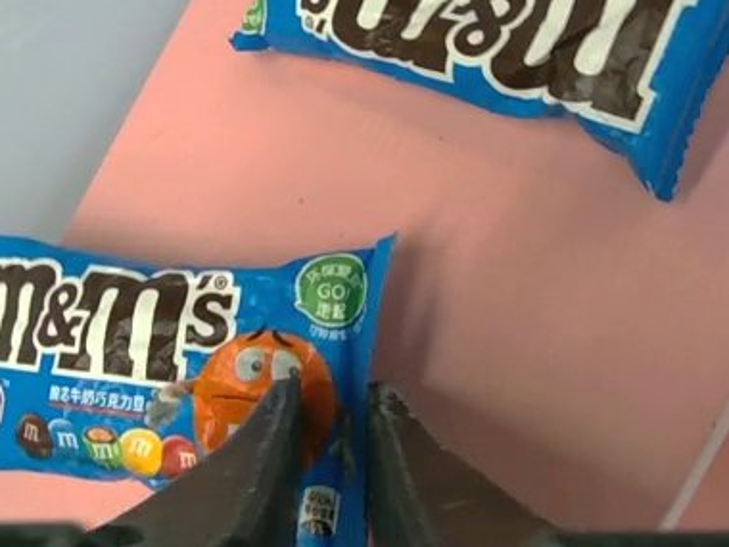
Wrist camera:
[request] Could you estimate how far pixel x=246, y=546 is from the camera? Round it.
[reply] About 7 centimeters.
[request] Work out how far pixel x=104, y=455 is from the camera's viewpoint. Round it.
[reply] About 16 centimeters.
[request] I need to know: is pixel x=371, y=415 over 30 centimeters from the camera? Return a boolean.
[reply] False
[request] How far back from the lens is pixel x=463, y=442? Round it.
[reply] About 14 centimeters.
